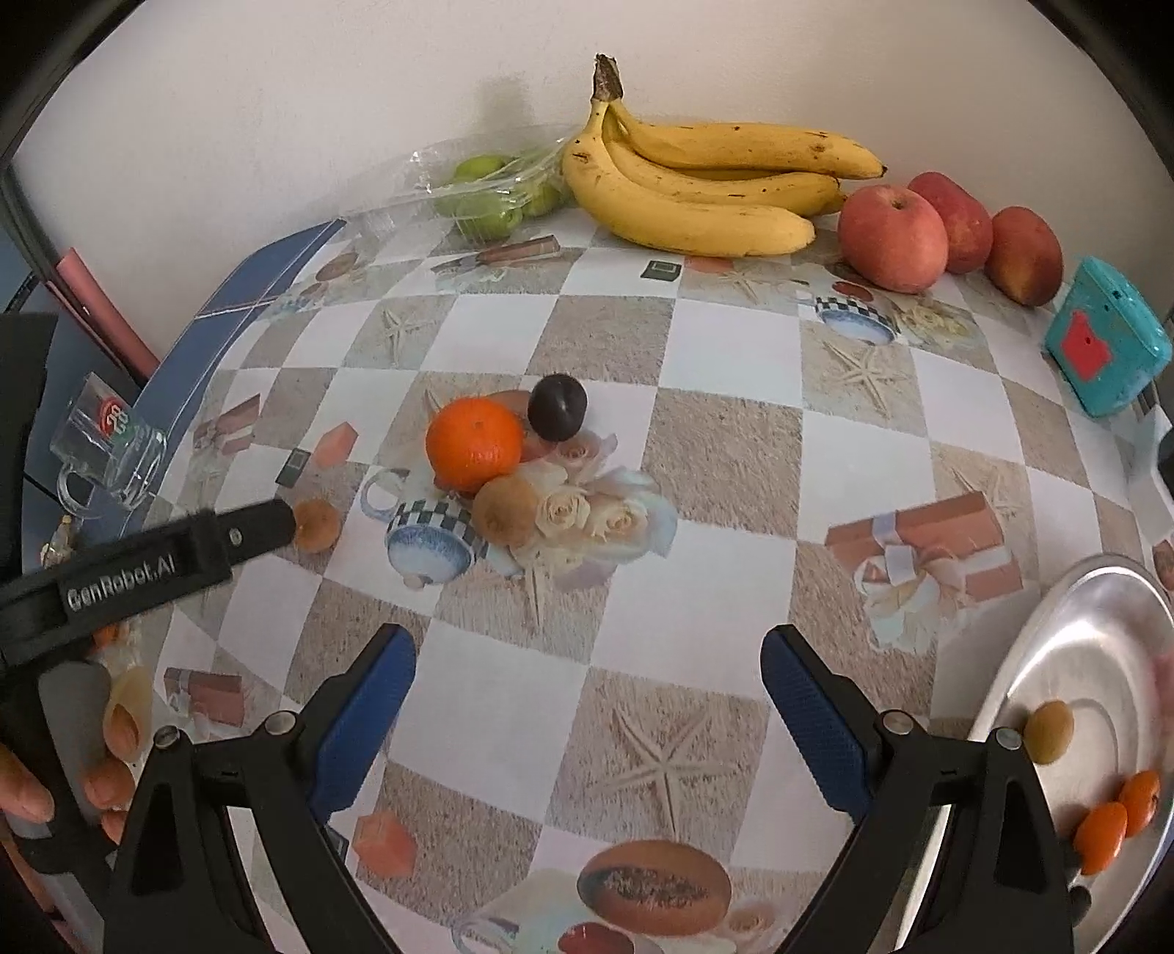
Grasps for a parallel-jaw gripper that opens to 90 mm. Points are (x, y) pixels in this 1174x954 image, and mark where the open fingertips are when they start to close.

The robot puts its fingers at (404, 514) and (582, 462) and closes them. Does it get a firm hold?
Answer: Yes

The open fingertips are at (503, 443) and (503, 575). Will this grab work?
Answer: No

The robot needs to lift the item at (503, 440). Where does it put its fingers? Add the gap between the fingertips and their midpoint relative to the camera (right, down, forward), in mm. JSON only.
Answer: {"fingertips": [[412, 483], [577, 473]], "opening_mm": 75, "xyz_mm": [-40, -11, 184]}

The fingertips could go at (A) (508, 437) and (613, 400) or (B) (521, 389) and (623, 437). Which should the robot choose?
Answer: B

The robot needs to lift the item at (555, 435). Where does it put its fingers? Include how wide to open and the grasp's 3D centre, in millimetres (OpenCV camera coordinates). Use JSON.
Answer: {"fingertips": [[519, 398], [616, 430]], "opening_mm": 50, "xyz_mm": [-9, -40, 195]}

